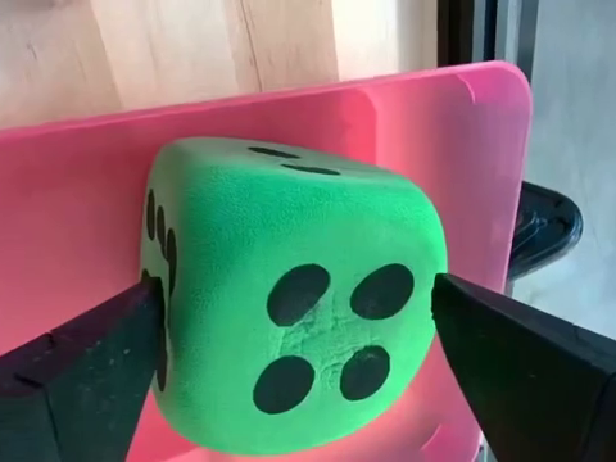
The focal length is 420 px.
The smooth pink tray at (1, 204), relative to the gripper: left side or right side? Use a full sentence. With the gripper as reference, the smooth pink tray at (1, 204) sits to the left.
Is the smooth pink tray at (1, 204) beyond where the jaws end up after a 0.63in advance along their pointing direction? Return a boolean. True
